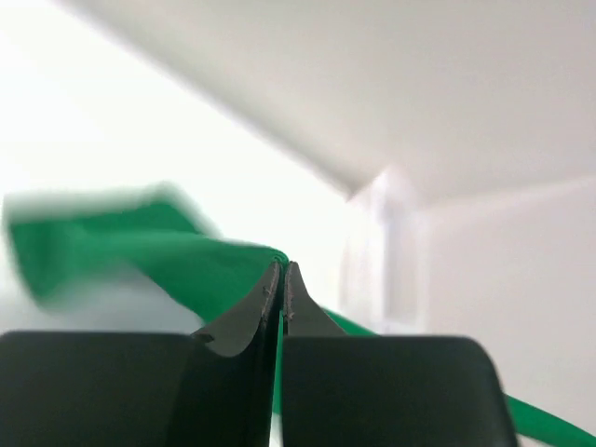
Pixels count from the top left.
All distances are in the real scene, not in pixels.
The straight-line distance between point x=304, y=256 and point x=429, y=276 is 38.4 centimeters.
The straight-line distance between point x=138, y=26 and point x=400, y=301 is 80.6 centimeters.
The straight-line distance between point x=77, y=322 and point x=282, y=244 is 36.6 centimeters.
